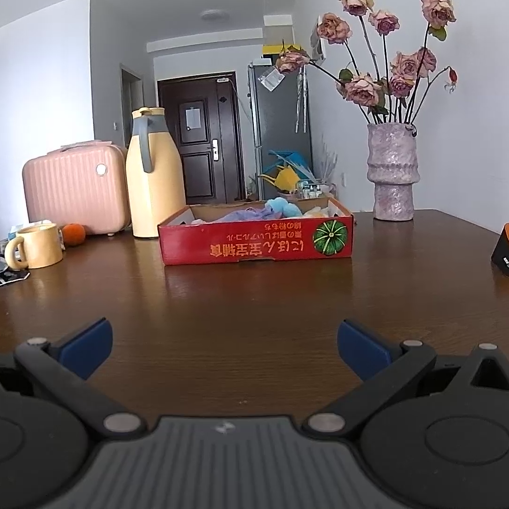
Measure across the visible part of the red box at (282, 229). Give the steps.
Actual size ≈ 32.2 cm
Opposite edges: (159, 236), (353, 226)
Apparent size = √((353 − 159)² + (236 − 226)²) = 194 px
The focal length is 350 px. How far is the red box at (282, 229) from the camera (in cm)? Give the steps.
Distance = focal length × actual size ÷ apparent size = 350 × 32.2 ÷ 194 = 58.1 cm
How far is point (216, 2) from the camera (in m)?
3.249
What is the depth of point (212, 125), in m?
4.913
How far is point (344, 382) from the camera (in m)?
0.253
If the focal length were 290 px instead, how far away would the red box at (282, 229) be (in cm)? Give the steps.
Distance = focal length × actual size ÷ apparent size = 290 × 32.2 ÷ 194 = 48.1 cm
